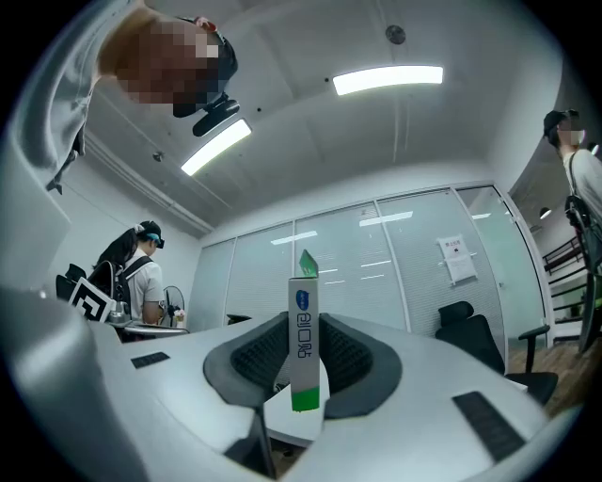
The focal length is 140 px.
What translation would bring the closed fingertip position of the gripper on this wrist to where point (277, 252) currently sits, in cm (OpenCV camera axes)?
(-34.7, 11.9, 188.7)

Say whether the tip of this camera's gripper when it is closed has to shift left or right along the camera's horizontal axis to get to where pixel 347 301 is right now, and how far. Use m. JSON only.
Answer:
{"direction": "right", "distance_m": 0.479}

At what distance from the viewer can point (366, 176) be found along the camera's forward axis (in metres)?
2.000

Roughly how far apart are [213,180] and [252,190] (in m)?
1.007

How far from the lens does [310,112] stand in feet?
6.012

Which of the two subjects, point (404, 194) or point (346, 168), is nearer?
point (404, 194)

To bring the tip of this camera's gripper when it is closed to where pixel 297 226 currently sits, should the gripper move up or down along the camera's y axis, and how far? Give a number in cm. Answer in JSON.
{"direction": "up", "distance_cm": 26.1}

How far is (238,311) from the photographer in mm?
1812

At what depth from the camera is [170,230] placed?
2436 mm

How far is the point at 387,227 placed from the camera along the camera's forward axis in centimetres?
154.3

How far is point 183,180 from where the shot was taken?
2516mm

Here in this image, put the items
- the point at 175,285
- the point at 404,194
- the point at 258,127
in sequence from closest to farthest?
the point at 404,194
the point at 258,127
the point at 175,285

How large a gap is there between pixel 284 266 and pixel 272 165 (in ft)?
6.902

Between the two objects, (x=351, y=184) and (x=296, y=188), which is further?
(x=296, y=188)

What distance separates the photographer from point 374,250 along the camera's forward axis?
1484 mm

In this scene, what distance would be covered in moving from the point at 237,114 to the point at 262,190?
151.5 centimetres

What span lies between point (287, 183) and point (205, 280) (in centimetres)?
247.6

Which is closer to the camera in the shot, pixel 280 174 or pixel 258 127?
pixel 258 127

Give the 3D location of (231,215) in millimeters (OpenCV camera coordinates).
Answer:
(-1548, -565, 2930)

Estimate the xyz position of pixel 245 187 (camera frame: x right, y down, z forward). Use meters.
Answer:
(-1.325, -1.253, 3.126)

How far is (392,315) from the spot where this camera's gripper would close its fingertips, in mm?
1504

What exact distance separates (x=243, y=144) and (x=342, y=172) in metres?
1.914

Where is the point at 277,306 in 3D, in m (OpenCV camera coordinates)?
(-0.305, 0.807, 1.638)

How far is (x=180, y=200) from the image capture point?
2831 mm

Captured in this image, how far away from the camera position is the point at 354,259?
1.538m

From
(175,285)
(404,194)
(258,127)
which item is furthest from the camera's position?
(175,285)

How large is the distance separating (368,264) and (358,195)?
3.326 feet
